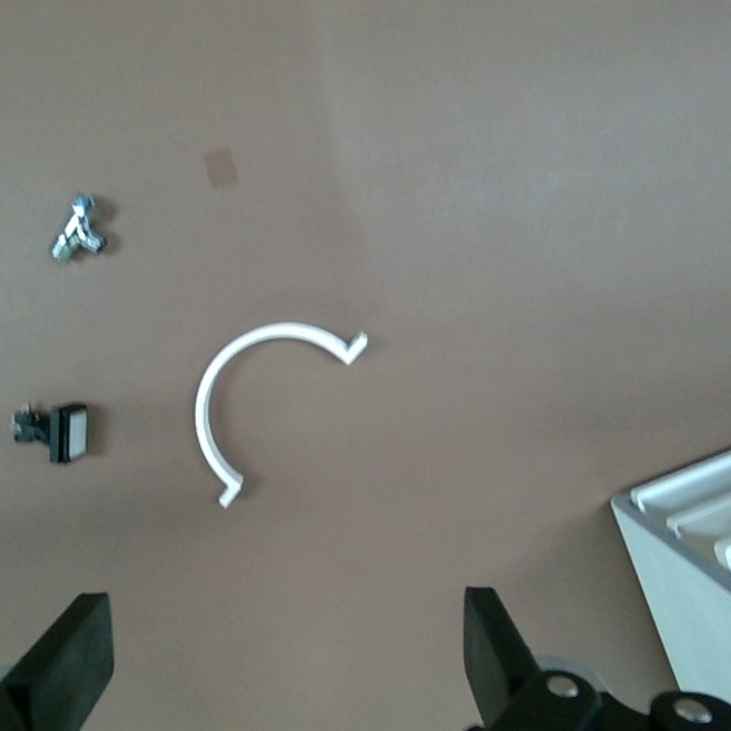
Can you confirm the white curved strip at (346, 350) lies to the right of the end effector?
Yes
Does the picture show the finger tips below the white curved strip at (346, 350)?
Yes.
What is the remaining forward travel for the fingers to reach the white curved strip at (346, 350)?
The white curved strip at (346, 350) is 369 millimetres ahead.
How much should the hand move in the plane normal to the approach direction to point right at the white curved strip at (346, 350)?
To line the gripper up with the white curved strip at (346, 350) in its own frame, it should move 25 millimetres right and 53 millimetres up.
